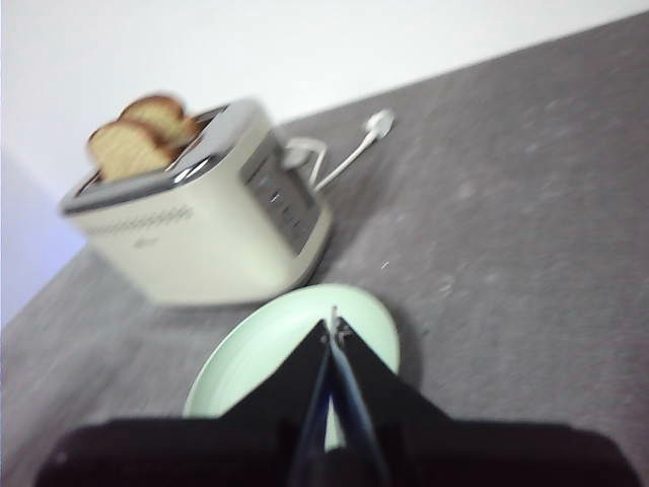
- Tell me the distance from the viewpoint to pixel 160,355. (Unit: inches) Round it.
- Its depth is about 21 in.
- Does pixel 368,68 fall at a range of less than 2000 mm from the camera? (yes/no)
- yes
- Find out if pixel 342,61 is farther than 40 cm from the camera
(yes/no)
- yes
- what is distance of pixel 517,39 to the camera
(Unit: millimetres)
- Pixel 517,39 sits about 664 mm away.
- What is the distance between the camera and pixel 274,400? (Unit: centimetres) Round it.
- Pixel 274,400 sits about 8 cm away.
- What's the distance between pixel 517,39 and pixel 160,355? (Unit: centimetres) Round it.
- That's roughly 64 cm.
